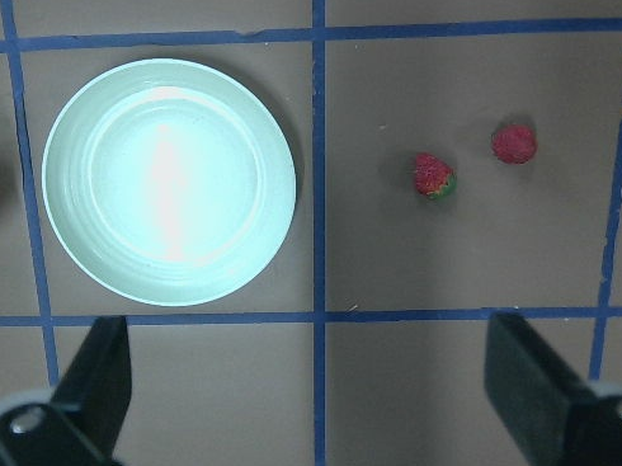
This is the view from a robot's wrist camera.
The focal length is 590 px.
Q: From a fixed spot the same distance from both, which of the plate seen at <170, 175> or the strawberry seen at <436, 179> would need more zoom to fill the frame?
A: the strawberry
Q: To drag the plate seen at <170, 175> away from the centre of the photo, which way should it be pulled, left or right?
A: left
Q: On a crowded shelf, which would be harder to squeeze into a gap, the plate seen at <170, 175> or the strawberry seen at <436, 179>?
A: the plate
